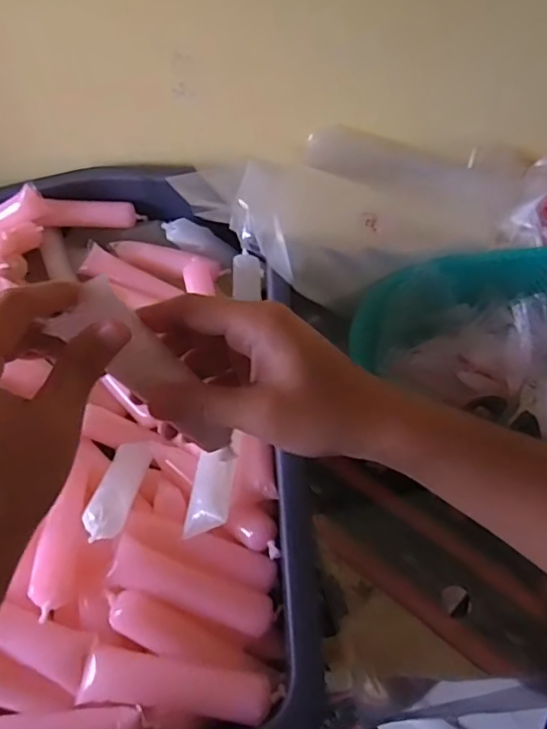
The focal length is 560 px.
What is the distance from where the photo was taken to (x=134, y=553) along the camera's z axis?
358mm

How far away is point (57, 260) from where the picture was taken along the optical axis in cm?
55.0

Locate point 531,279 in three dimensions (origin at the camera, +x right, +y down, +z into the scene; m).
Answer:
(0.257, -0.085, 0.555)

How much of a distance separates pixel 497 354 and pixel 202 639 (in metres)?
0.372

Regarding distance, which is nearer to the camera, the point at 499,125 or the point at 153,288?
the point at 153,288

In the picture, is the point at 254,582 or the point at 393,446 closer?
the point at 393,446

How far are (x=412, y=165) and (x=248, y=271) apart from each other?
18.3 centimetres

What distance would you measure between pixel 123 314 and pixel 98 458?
215 mm

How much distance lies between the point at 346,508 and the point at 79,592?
0.248 m

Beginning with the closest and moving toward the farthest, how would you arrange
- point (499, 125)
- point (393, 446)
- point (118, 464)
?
point (393, 446)
point (118, 464)
point (499, 125)

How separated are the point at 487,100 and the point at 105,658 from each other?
74.4cm

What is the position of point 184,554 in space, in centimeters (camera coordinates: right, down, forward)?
(-5.8, 12.5, 36.5)

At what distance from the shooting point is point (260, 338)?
0.856 feet

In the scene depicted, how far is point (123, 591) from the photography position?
1.142ft

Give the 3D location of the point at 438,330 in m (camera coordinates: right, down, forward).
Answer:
(0.167, -0.034, 0.563)

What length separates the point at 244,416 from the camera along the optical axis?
0.261m

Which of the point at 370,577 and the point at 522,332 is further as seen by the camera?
the point at 522,332

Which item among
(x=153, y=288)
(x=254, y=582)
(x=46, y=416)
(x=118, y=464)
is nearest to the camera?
(x=46, y=416)

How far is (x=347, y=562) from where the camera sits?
0.481 metres

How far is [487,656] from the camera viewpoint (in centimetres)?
43.7

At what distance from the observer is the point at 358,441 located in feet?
0.879

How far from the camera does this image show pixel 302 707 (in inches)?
12.13

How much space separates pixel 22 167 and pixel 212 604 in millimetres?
486
